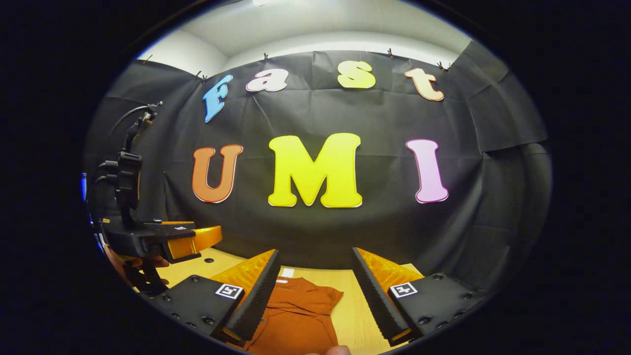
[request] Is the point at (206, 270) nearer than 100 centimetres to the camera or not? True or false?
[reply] true
